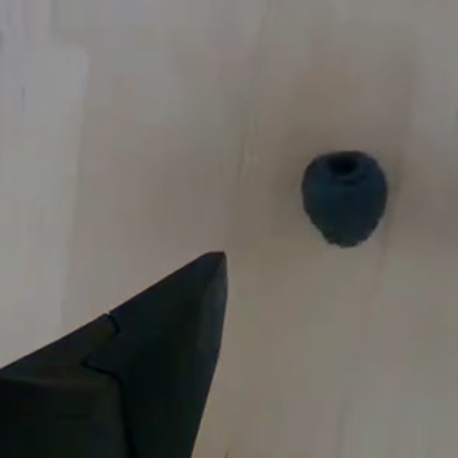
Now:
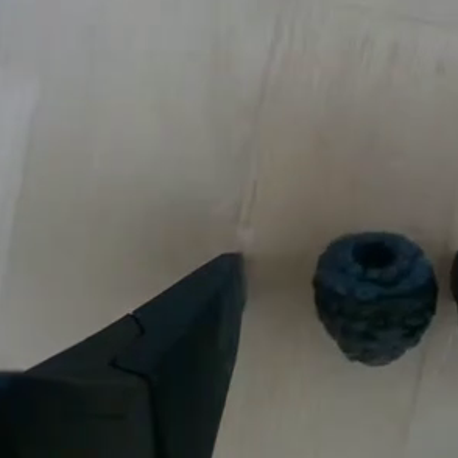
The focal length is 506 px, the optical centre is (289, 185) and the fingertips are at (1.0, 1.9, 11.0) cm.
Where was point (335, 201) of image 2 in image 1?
[314, 131]
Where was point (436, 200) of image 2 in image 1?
[388, 127]
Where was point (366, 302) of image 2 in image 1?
[337, 197]
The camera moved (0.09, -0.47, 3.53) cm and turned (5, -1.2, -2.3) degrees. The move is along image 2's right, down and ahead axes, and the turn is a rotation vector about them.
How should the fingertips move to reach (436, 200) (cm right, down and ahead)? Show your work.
Same point in image 1: (388, 127)
Lens distortion: small
Corrected for the turn = (388, 127) rotated by (-5, 1.2, 2.3) degrees = (400, 175)
Parallax in x = 400 - 436 = -36 px
Pixels from centre = 400 - 289 = 111 px
Depth = (focal length * move right - pixels from centre * move ahead) / parallax = (506 * 0.09 - 111 * 3.53) / (-36) = (45.54 - 391.83) / (-36) = -346.29 / (-36) = 9.6 cm
Right of the camera = (x - centre x) * depth / focal length = (436 - 289) * 9.6 / 506 = 2.8 cm
Down from the camera = (y - centre y) * depth / focal length = (200 - 185) * 9.6 / 506 = 0.3 cm
Offset = (right, down, depth) - fingertips = (2.8, 0.3, 9.6) - (1.0, 1.9, 11.0) = (1.8, -1.6, -1.4) cm
Is that point where the fingertips would close? no
